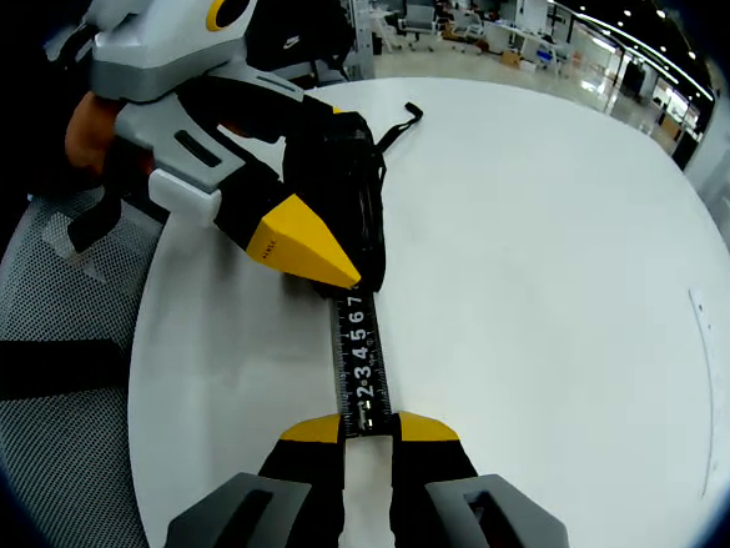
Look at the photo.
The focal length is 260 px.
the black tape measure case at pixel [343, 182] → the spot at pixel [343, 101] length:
28 cm
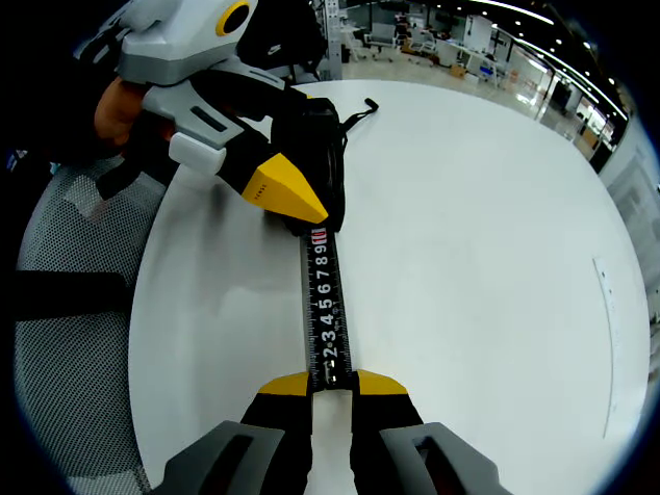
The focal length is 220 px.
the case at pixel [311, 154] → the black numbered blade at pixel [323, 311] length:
10 cm
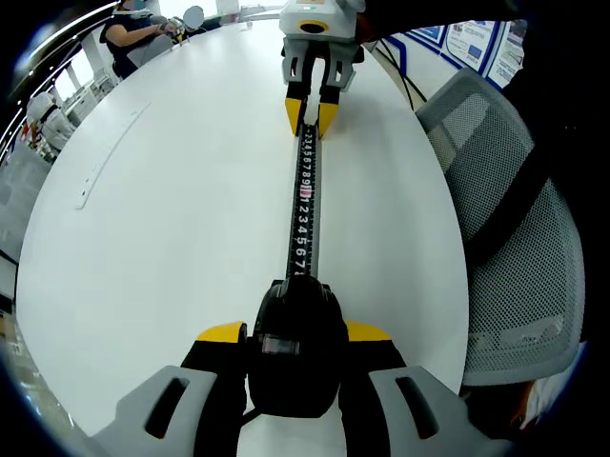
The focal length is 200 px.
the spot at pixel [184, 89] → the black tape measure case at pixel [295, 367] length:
55 cm
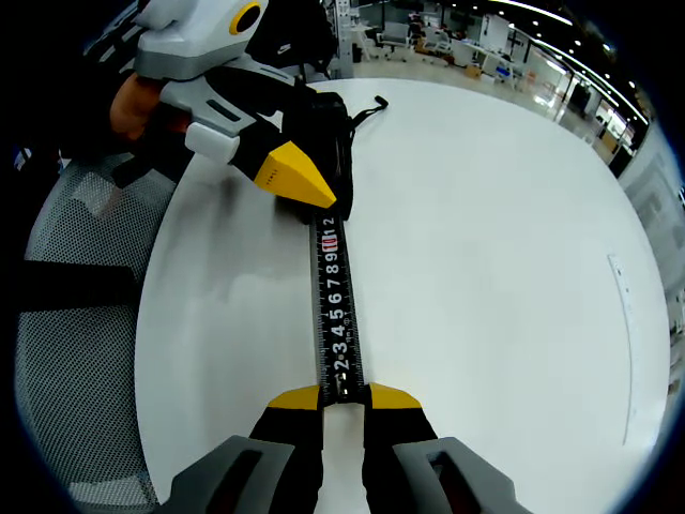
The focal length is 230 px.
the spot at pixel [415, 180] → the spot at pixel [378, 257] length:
9 cm
